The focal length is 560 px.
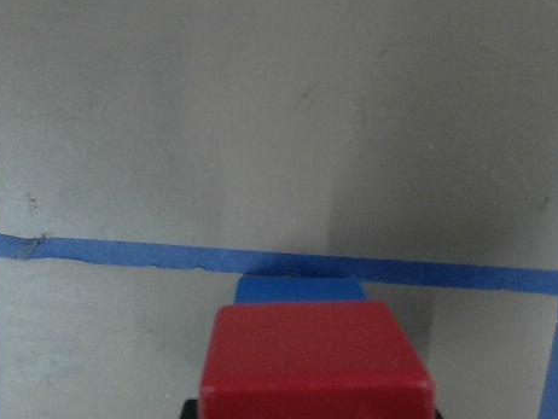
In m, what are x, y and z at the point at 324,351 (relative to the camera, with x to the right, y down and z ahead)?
(0.011, 0.034, 0.134)

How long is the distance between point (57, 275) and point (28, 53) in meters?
0.086

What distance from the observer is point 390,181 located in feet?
0.714

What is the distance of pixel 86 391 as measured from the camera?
232 mm

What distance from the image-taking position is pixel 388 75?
0.690ft

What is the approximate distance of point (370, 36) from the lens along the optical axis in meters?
0.208

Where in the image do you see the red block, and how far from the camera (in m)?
(317, 395), 0.121 m

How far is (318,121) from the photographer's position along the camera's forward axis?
0.698ft

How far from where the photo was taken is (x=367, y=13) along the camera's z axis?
20.6 cm

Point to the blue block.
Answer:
(300,290)

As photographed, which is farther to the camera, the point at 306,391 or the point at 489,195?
the point at 489,195

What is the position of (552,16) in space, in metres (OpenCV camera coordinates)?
(0.099, -0.070, 0.207)

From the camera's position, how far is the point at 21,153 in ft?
0.700

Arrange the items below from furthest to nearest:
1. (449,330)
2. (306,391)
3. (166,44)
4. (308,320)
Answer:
1. (449,330)
2. (166,44)
3. (308,320)
4. (306,391)

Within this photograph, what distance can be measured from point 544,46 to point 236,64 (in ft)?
0.370

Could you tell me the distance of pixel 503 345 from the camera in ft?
0.757

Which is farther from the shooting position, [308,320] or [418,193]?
[418,193]

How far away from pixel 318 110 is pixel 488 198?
74 millimetres

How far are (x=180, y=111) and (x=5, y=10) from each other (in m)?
0.072
